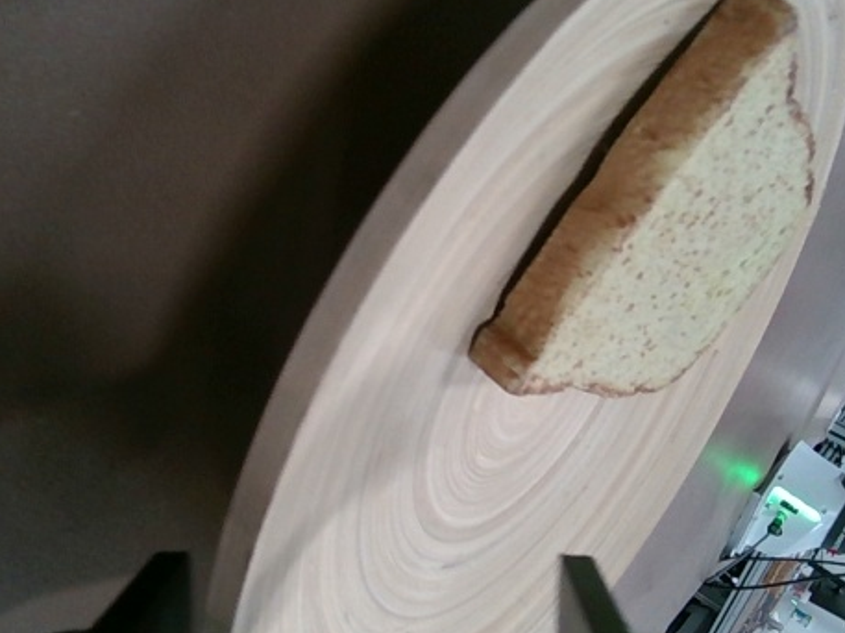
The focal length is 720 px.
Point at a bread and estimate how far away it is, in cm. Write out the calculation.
Pixel: (672, 252)
Edge pixels: (534, 393), (796, 72)
Apparent span = sqrt((796 - 534)^2 + (393 - 72)^2) = 414 px
Real span: about 11.0 cm
Distance from the camera = focal length * real span / apparent span = 720 * 11.0 / 414 = 19.1 cm
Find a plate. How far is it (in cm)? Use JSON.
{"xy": [450, 509], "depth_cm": 23.9}
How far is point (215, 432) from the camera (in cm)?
16.2
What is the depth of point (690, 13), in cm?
16.6
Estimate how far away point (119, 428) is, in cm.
14.2
